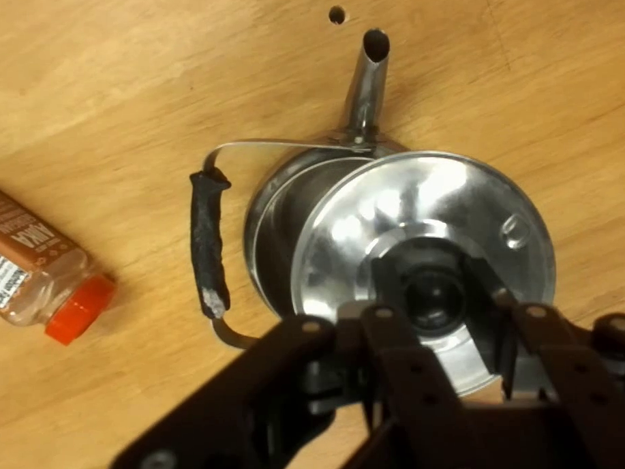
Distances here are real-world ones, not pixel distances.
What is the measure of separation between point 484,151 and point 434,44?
0.067m

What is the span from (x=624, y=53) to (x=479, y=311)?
21.1 centimetres

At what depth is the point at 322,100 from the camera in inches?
11.08

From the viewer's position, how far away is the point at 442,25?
269mm

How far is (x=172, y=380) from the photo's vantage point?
33.2 centimetres

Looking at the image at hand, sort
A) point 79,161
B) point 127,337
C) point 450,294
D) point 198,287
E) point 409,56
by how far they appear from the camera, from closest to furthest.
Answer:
1. point 450,294
2. point 198,287
3. point 409,56
4. point 79,161
5. point 127,337

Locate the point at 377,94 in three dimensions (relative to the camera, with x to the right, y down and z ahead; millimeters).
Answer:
(30, -63, 225)

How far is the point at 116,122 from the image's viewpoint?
0.946 feet

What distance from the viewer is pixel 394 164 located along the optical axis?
0.165 metres

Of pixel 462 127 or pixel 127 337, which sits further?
pixel 127 337

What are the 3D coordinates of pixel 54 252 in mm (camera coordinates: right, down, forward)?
(-139, 10, 282)

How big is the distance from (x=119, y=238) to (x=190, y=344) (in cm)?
7.9

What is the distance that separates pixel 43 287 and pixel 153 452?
0.222m

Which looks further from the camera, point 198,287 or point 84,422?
point 84,422

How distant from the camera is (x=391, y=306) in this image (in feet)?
0.422

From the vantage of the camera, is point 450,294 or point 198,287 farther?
point 198,287

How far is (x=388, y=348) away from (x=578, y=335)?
0.050 m

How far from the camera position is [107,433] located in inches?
13.55

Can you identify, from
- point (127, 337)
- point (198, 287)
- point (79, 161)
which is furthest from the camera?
point (127, 337)

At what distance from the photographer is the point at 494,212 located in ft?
0.545

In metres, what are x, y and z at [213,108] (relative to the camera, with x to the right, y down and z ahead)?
(-0.055, -0.071, 0.284)

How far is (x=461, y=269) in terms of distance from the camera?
0.160m

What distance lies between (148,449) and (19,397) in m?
0.310
